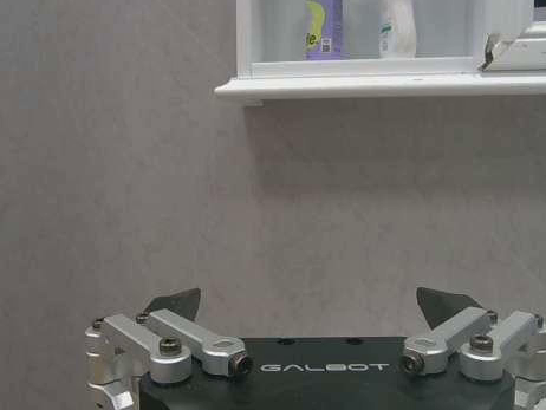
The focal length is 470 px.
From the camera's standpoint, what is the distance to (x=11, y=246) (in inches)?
29.39

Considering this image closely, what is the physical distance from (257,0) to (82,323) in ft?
1.795

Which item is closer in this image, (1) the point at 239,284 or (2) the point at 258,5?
(2) the point at 258,5

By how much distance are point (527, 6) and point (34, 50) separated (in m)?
0.664

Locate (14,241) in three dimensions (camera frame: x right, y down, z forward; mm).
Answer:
(-407, 58, 744)

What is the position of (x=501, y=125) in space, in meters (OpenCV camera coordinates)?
(0.297, -0.103, 0.591)

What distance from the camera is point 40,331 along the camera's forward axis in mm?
756

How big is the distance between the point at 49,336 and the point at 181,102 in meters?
0.431

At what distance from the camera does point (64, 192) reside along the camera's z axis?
2.352 feet

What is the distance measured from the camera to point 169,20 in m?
0.654

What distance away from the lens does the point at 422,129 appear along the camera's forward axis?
60.9 cm

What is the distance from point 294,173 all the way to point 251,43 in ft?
0.619

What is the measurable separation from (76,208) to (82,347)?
22.3 cm

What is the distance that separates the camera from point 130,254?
710 millimetres

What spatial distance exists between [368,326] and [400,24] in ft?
1.320

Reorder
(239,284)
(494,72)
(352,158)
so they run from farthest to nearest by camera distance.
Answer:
(239,284)
(352,158)
(494,72)

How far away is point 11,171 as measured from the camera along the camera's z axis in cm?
73.0

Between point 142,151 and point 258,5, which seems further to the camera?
point 142,151

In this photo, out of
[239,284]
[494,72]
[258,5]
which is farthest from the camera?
[239,284]

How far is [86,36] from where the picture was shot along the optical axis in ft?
2.229

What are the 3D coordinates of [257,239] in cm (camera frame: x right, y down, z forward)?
(-2.2, 4.9, 67.0)

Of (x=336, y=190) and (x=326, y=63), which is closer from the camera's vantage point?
(x=326, y=63)

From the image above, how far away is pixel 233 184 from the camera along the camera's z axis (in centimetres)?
66.6
